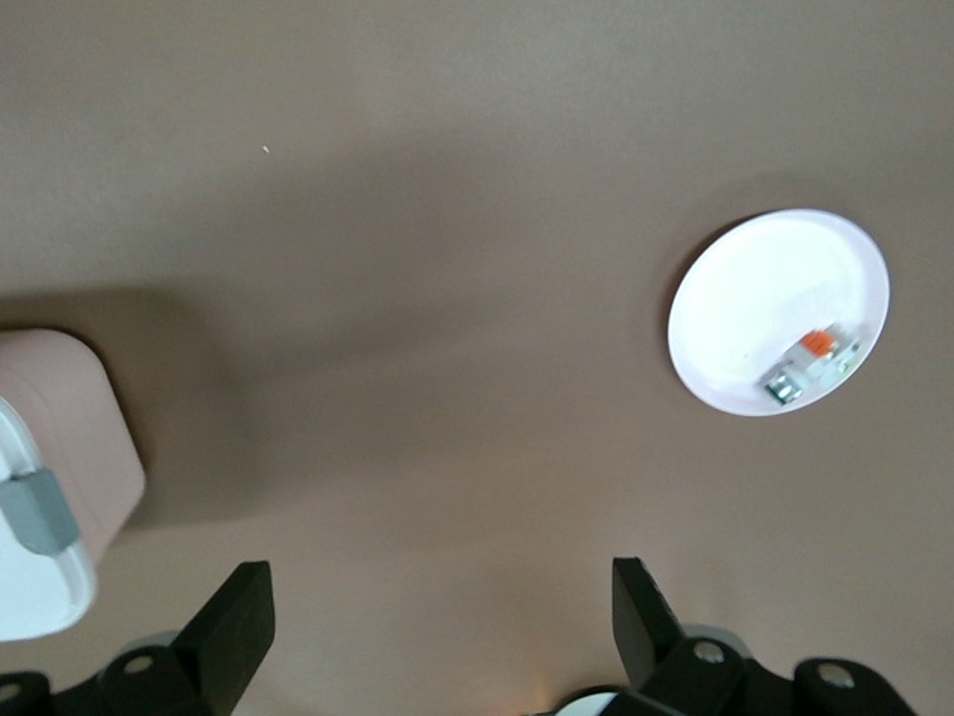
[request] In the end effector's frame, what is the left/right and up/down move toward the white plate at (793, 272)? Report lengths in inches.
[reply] The gripper should go 11.1 inches to the right and 3.8 inches up.
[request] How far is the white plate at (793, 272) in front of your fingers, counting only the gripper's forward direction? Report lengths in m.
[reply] Something like 0.336 meters.
